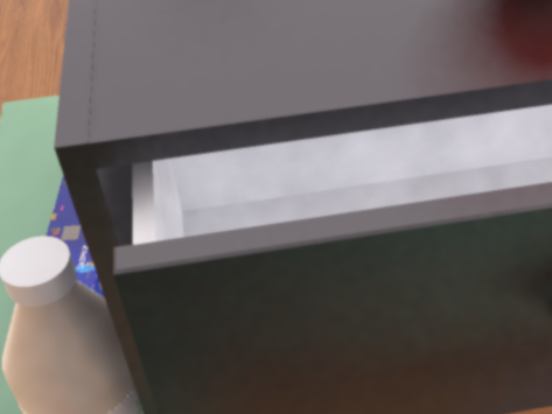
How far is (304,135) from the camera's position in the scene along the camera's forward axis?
0.984ft

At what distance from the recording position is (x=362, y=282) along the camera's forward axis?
0.282 meters

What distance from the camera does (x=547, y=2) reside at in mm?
336

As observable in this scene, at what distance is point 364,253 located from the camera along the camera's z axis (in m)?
0.273

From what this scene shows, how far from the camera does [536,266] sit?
0.288m

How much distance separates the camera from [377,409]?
33.4cm

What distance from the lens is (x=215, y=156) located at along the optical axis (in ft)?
1.432

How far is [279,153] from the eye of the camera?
440mm

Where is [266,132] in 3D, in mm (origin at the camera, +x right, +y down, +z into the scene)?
(-3, -26, 297)

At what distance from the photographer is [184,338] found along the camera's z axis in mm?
289
